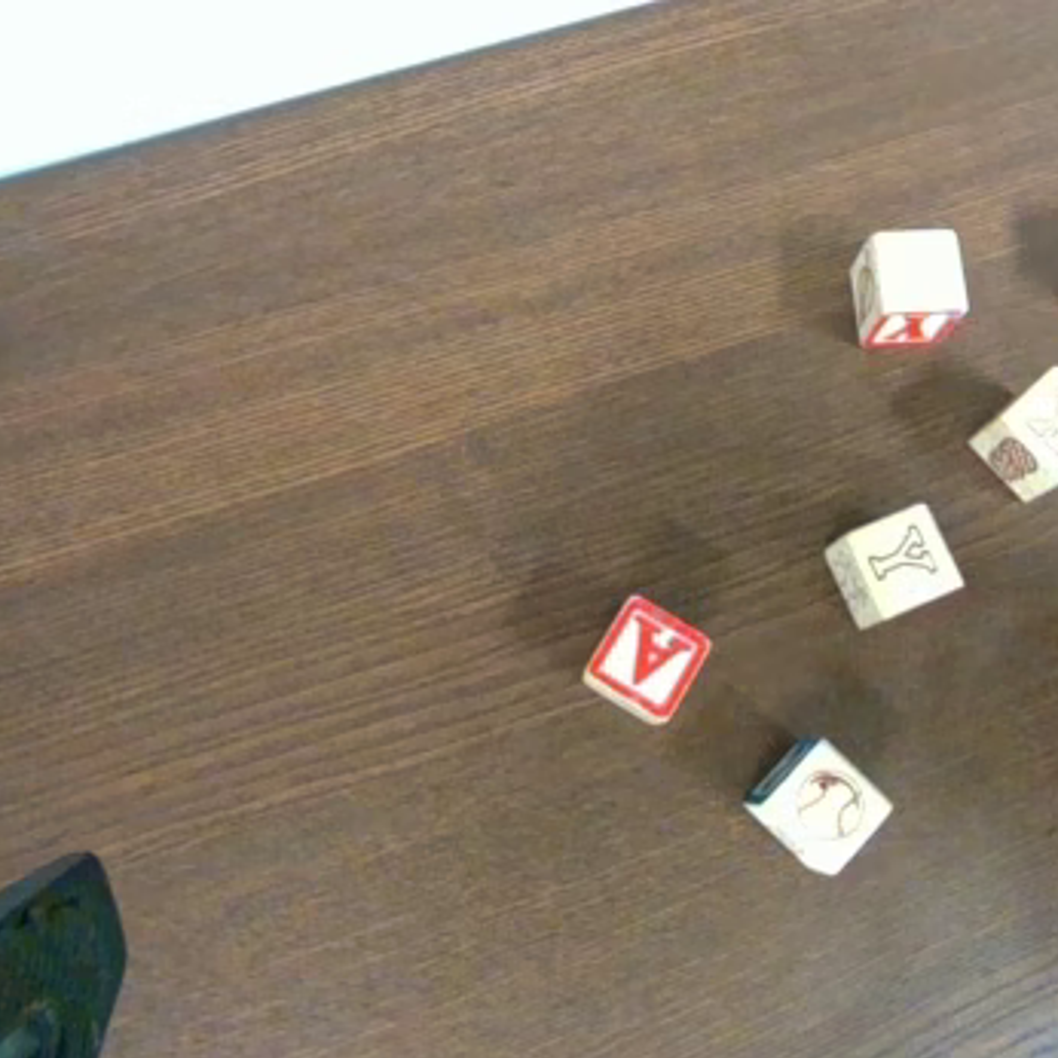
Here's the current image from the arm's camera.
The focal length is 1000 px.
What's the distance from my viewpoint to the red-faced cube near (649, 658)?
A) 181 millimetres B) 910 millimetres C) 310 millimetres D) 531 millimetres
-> C
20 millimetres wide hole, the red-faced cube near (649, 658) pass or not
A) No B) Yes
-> A
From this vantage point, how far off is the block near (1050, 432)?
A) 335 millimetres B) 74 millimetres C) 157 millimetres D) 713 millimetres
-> A
